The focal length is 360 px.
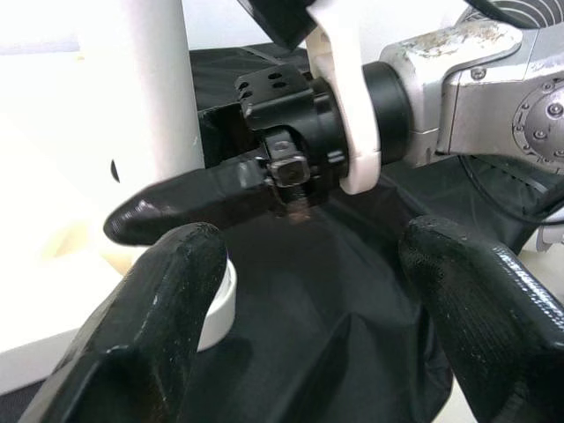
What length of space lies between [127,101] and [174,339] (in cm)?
9.0

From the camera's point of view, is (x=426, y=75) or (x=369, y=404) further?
(x=369, y=404)

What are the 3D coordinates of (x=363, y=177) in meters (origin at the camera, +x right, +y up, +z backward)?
(0.030, 0.013, -0.138)

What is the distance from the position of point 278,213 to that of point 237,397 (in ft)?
0.347

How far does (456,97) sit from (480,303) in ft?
0.323

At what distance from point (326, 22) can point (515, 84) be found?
75mm

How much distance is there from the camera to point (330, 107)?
0.430 ft

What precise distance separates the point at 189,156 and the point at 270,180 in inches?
1.40

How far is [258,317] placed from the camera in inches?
8.52

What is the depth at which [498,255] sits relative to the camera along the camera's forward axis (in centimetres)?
6.8

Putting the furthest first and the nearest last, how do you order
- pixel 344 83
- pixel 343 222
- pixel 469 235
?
pixel 343 222 → pixel 344 83 → pixel 469 235

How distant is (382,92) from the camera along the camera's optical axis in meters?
0.137

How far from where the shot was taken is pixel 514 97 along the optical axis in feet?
0.443

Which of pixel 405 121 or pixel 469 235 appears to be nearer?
pixel 469 235

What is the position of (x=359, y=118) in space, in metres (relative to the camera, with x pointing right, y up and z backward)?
(0.027, 0.034, -0.130)

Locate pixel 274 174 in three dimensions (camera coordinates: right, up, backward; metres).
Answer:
(-0.004, 0.013, -0.125)

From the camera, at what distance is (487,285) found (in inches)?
2.58

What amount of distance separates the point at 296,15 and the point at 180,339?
110 millimetres

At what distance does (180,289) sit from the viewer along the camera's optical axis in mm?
69

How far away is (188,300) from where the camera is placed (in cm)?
7.2

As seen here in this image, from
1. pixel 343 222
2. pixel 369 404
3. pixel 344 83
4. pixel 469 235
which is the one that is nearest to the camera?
pixel 469 235

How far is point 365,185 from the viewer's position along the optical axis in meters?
0.142
